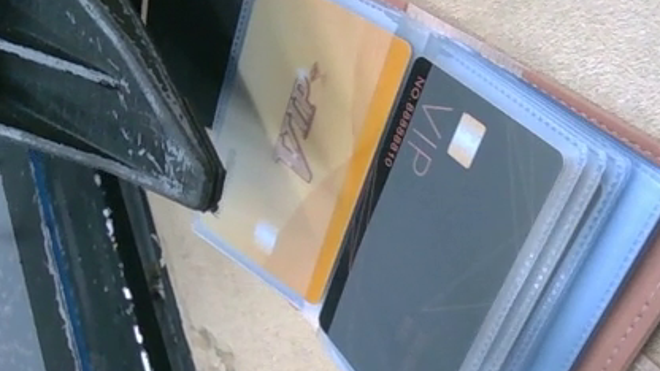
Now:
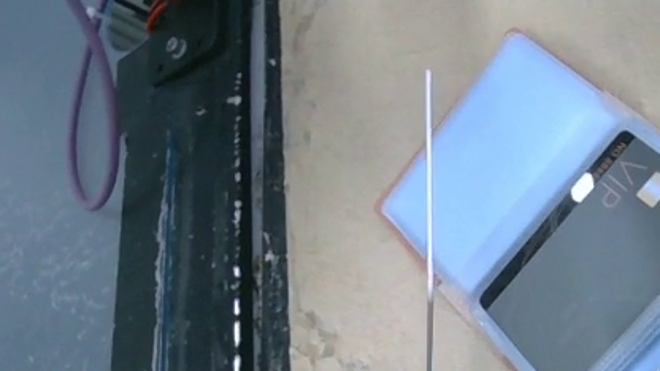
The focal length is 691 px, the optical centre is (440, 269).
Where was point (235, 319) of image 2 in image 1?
[140, 348]
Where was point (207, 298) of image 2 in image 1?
[110, 328]
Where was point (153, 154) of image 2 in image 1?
[21, 172]
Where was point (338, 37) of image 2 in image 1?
out of view
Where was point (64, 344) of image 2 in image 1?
out of view
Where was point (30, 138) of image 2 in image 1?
out of view
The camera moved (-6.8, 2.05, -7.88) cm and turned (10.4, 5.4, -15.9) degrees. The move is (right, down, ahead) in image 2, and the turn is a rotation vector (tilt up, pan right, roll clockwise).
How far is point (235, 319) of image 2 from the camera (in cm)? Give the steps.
Match in image 1: (140, 348)
Lens distortion: small
Without the rotation = (140, 348) rotated by (-10.4, -5.4, 15.9) degrees = (21, 382)
Parallax in x = 21 - 235 = -214 px
Pixels from centre = 21 - 440 = -419 px
Depth = (focal length * move right - pixels from centre * move ahead) / parallax = (691 * (-6.8) - (-419) * (-7.88)) / (-214) = (-4698.8 - 3301.72) / (-214) = -8000.52 / (-214) = 37.4 cm
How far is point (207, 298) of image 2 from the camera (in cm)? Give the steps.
Match in image 1: (110, 328)
Lens distortion: small
Without the rotation = (110, 328) rotated by (-10.4, -5.4, 15.9) degrees = (-3, 352)
Parallax in x = -3 - 207 = -210 px
Pixels from centre = -3 - 440 = -443 px
Depth = (focal length * move right - pixels from centre * move ahead) / parallax = (691 * (-6.8) - (-443) * (-7.88)) / (-210) = (-4698.8 - 3490.84) / (-210) = -8189.64 / (-210) = 39.0 cm
